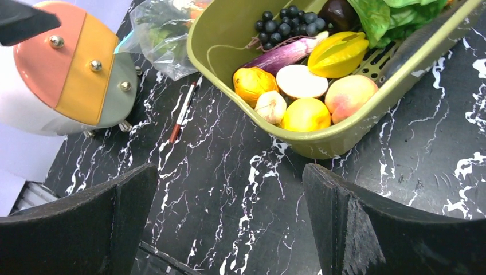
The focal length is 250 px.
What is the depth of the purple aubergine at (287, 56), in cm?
40.5
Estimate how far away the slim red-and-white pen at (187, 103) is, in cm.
54.5
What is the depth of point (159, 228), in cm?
46.5
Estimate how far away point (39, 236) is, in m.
0.060
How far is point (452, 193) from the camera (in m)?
0.311
